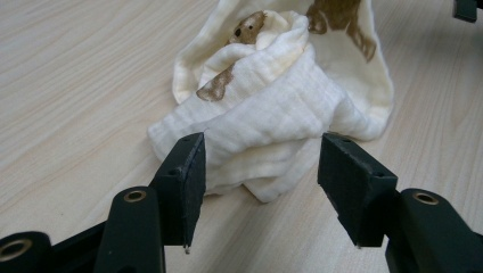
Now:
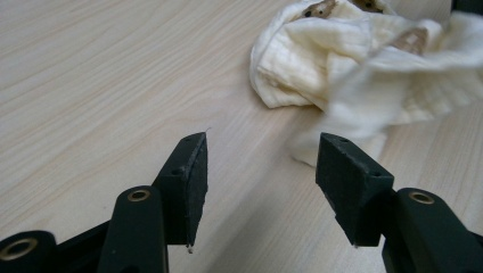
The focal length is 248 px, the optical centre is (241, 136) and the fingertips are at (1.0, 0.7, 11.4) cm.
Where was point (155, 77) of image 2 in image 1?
[117, 79]
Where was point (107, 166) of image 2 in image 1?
[65, 172]
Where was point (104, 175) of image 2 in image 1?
[61, 182]
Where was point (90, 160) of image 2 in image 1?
[47, 167]
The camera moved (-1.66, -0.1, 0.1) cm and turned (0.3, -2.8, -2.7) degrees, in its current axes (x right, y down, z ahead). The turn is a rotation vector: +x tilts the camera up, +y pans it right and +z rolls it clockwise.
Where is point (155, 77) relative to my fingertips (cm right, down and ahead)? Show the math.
In image 1: (117, 79)
Lens distortion: small
Without the rotation = (117, 79) rotated by (-0.3, 2.8, 2.7) degrees = (135, 76)
Disparity in x = 135 - 155 = -20 px
Pixels from centre = 135 - 241 = -106 px
Depth = (focal length * move right - pixels from centre * move ahead) / disparity = (248 * (-1.66) - (-106) * 0.1) / (-20) = (-411.68 - (-10.6)) / (-20) = -401.08 / (-20) = 20.1 cm
Right of the camera = (x - centre x) * depth / focal length = (155 - 241) * 20.1 / 248 = -7.0 cm
Down from the camera = (y - centre y) * depth / focal length = (77 - 136) * 20.1 / 248 = -4.8 cm
From the fingertips = (right, down, depth) - fingertips = (-7.0, -4.8, 20.1) - (1.0, 0.7, 11.4) = (-8.0, -5.5, 8.7) cm
Is that point where the fingertips would close? no
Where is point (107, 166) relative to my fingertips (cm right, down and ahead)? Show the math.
In image 1: (65, 172)
Lens distortion: small
Without the rotation = (65, 172) rotated by (-0.3, 2.8, 2.7) degrees = (81, 164)
Disparity in x = 81 - 107 = -26 px
Pixels from centre = 81 - 241 = -160 px
Depth = (focal length * move right - pixels from centre * move ahead) / disparity = (248 * (-1.66) - (-160) * 0.1) / (-26) = (-411.68 - (-16)) / (-26) = -395.68 / (-26) = 15.2 cm
Right of the camera = (x - centre x) * depth / focal length = (107 - 241) * 15.2 / 248 = -8.2 cm
Down from the camera = (y - centre y) * depth / focal length = (166 - 136) * 15.2 / 248 = 1.8 cm
From the fingertips = (right, down, depth) - fingertips = (-8.2, 1.8, 15.2) - (1.0, 0.7, 11.4) = (-9.2, 1.1, 3.8) cm
Is that point where the fingertips would close? no
